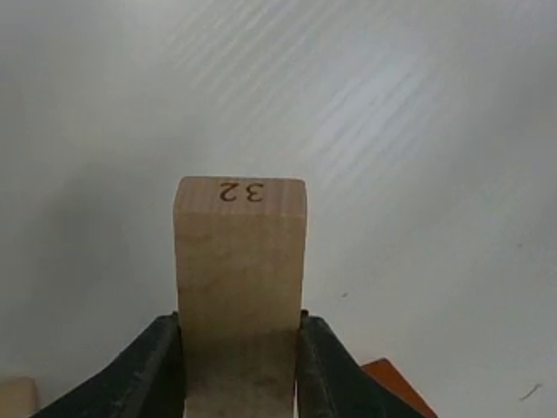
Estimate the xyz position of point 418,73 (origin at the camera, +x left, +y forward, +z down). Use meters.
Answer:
(-0.048, 0.228, -0.046)

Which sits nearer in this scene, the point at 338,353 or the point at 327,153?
the point at 338,353

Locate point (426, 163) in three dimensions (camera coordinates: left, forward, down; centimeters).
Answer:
(-5.4, 24.0, -1.6)

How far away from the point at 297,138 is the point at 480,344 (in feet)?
0.410

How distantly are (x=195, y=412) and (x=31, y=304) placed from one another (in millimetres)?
93

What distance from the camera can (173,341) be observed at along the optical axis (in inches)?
4.75

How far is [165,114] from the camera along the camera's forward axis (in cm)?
20.5

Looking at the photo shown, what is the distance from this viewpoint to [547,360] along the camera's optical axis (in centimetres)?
29.1

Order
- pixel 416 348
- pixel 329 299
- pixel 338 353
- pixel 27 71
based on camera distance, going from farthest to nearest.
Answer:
1. pixel 416 348
2. pixel 329 299
3. pixel 27 71
4. pixel 338 353

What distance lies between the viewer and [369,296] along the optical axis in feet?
0.822

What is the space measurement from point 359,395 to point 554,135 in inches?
7.70

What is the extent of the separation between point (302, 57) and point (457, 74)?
0.058 metres

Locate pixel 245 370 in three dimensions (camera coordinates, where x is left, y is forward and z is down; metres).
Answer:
(0.007, 0.136, 0.034)

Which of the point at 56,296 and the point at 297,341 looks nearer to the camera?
the point at 297,341

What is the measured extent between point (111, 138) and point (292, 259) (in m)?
0.101

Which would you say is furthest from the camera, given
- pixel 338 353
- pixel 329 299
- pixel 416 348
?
pixel 416 348

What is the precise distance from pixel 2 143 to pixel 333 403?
0.474ft

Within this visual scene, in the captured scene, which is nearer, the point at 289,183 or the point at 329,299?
the point at 289,183

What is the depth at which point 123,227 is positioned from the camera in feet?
0.696

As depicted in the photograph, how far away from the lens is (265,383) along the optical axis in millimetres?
138

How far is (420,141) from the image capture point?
236 millimetres

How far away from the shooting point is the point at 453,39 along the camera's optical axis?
0.228 meters

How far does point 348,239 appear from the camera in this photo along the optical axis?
24.0 centimetres
